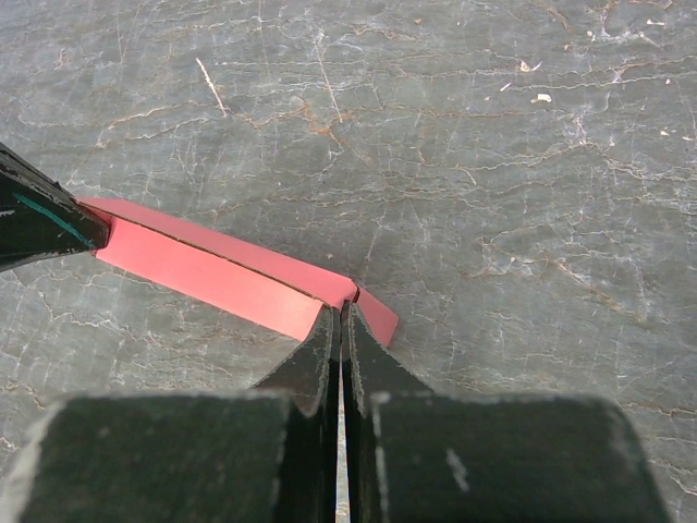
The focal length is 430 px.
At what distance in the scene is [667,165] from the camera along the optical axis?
0.218 metres

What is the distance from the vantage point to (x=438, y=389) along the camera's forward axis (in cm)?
21.2

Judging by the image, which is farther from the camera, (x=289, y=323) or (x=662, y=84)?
(x=662, y=84)

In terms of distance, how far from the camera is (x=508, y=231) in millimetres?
228

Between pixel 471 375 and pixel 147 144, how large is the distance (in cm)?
27.6

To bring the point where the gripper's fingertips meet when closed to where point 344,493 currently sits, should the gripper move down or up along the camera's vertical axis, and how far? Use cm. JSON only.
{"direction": "down", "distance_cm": 1.8}

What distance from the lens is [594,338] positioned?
0.661ft

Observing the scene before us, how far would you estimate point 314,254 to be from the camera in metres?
0.252

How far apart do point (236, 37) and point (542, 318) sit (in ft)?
0.973

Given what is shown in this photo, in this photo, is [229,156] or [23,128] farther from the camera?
[23,128]

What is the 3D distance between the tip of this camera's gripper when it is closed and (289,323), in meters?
0.021

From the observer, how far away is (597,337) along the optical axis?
0.660 feet

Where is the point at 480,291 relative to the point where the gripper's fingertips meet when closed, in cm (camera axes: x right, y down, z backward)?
(7.2, -0.3, -7.2)

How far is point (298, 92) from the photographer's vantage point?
0.966 feet

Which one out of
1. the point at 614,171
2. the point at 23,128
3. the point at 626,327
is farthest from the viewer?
the point at 23,128

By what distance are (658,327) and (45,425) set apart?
235 mm

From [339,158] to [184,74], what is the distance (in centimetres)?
15.8

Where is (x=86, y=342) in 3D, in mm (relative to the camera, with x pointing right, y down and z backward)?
(-169, 52, -273)

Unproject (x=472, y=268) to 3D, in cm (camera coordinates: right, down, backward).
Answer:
(6.7, 0.3, -22.6)

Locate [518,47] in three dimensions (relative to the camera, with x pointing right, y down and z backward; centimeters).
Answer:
(10.7, -13.3, -26.2)

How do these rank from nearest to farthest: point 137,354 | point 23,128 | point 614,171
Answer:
point 614,171, point 137,354, point 23,128

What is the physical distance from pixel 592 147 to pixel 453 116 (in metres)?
0.079

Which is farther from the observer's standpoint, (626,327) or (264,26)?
(264,26)

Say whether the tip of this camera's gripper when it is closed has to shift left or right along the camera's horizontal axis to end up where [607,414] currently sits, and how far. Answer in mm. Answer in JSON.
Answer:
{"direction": "right", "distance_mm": 23}

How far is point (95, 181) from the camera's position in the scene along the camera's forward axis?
31.7cm

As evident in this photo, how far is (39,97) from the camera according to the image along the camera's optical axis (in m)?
0.367

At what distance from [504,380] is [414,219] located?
0.321 feet
